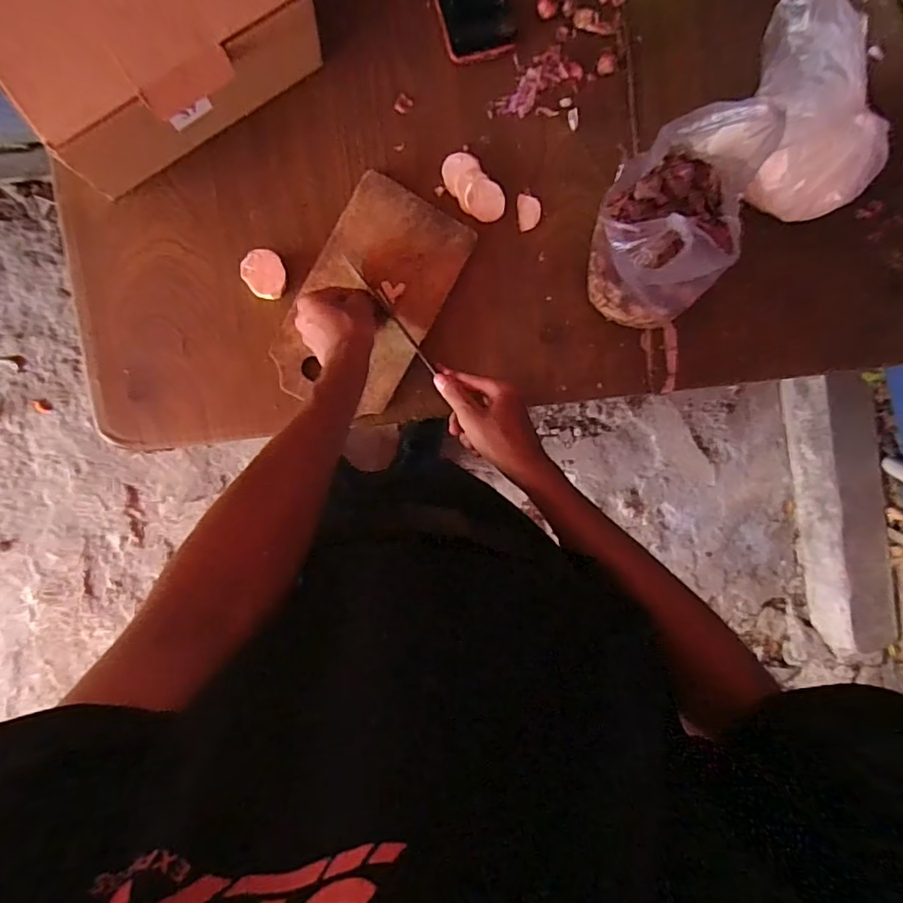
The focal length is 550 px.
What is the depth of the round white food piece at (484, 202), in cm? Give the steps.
Opposite edges: (484, 175), (484, 223)
Actual size ≈ 5.3 cm
Apparent size = 223 − 175 = 48 px
Depth = focal length × actual size ÷ apparent size = 550 × 5.3 ÷ 48 = 60.7 cm
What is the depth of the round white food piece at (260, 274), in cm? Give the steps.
Opposite edges: (264, 248), (264, 300)
Actual size ≈ 5.4 cm
Apparent size = 300 − 248 = 52 px
Depth = focal length × actual size ÷ apparent size = 550 × 5.4 ÷ 52 = 57.1 cm
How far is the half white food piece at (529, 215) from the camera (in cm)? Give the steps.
Opposite edges: (524, 193), (527, 232)
Actual size ≈ 4.4 cm
Apparent size = √((527 − 524)² + (232 − 193)²) = 39 px
Depth = focal length × actual size ÷ apparent size = 550 × 4.4 ÷ 39 = 62.1 cm
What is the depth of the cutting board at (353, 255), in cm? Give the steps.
Opposite edges: (413, 193), (300, 400)
Actual size ≈ 25.3 cm
Apparent size = √((413 − 300)² + (400 − 193)²) = 236 px
Depth = focal length × actual size ÷ apparent size = 550 × 25.3 ÷ 236 = 59.0 cm
